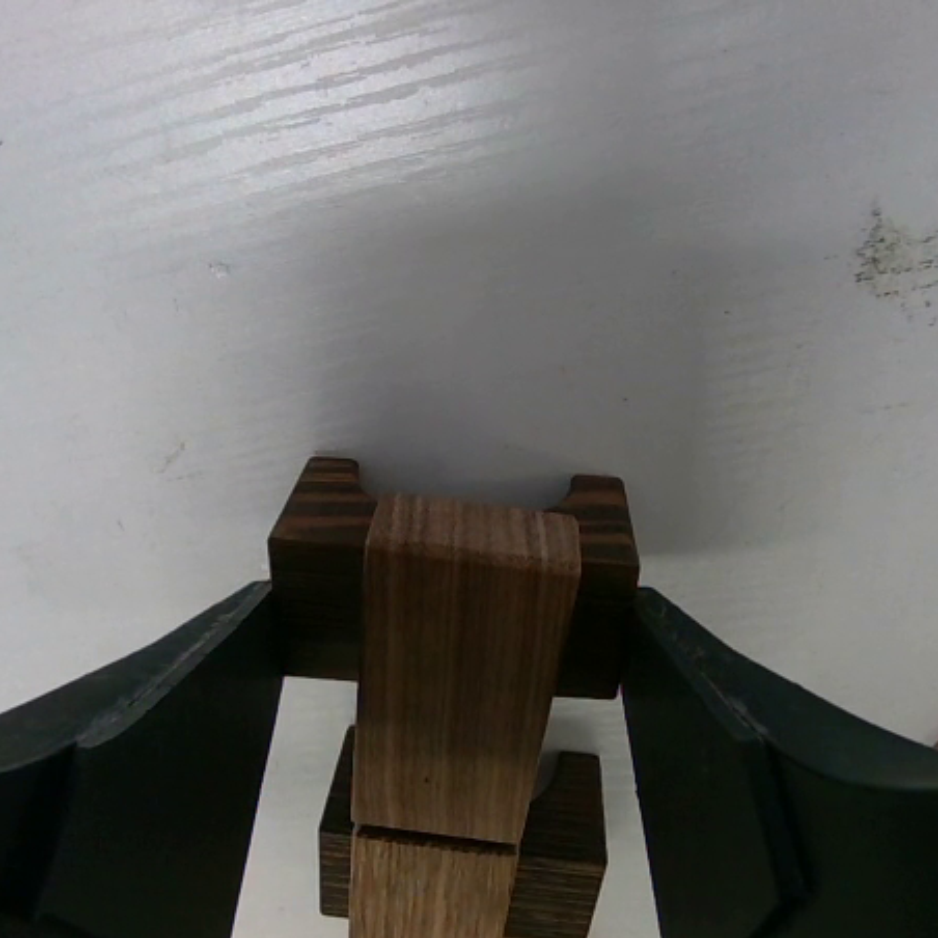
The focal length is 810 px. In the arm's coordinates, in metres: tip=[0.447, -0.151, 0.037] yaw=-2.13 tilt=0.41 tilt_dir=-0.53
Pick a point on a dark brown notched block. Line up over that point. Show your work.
Dark brown notched block: at (318, 538)
Going straight down, the gripper lands at: (454, 603)
Gap right in the image ≈ -0.022 m
Gap up in the image ≈ 0.019 m
Image right, in the arm's axes = (cos(yaw), sin(yaw)) = (cos(-2.13), sin(-2.13)) = (-0.531, -0.848)
Image up, in the arm's axes = (-sin(yaw), cos(yaw)) = (0.848, -0.531)
Move = gap right × image right + gap up × image up = -0.022 × (-0.531, -0.848) + 0.019 × (0.848, -0.531) = (0.028, 0.009) m
Target = tip + move = (0.447, -0.151) + (0.028, 0.009) = (0.475, -0.142) m
Length of the move = √(0.028² + 0.009²) = 0.029 m
Lined up to begin with (within 0.02 m)? 0.029 ≥ 0.02, so no
